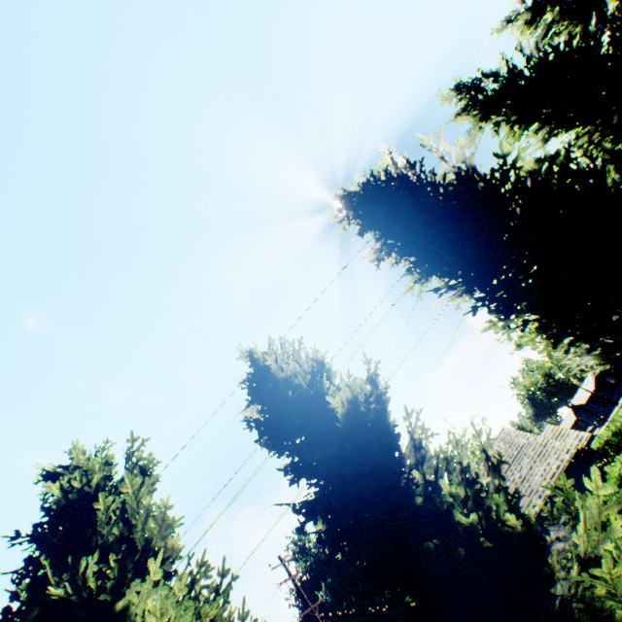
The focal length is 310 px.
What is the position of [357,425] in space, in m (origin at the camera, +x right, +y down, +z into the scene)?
(0.77, 1.90, 5.17)

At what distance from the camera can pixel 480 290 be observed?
721 cm

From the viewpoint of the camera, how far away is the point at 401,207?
7816 mm

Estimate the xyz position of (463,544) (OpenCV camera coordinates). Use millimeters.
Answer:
(1839, 2826, 3760)

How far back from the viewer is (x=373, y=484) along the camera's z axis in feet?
14.9

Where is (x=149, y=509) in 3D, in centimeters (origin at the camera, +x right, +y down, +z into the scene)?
(-346, 425, 665)

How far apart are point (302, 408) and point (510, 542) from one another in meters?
3.41

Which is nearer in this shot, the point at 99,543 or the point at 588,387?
the point at 99,543

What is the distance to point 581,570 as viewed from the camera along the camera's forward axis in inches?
152

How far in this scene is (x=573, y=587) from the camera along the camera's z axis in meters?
3.63

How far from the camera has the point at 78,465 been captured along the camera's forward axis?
807 centimetres

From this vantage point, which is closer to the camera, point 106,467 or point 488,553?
point 488,553

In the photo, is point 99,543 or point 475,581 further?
point 99,543

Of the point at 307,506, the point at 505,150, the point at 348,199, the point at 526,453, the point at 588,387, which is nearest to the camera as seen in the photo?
the point at 307,506

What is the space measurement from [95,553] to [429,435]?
6.39m

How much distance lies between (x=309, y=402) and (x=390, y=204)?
539 centimetres

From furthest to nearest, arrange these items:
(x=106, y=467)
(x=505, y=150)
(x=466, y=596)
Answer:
(x=106, y=467)
(x=505, y=150)
(x=466, y=596)

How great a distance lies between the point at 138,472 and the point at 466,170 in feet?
37.1

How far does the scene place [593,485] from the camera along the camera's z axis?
4090 mm

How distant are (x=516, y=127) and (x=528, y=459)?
73.1 feet

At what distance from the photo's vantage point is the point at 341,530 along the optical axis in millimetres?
4664

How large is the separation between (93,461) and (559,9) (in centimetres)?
2164

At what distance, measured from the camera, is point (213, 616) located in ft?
18.6
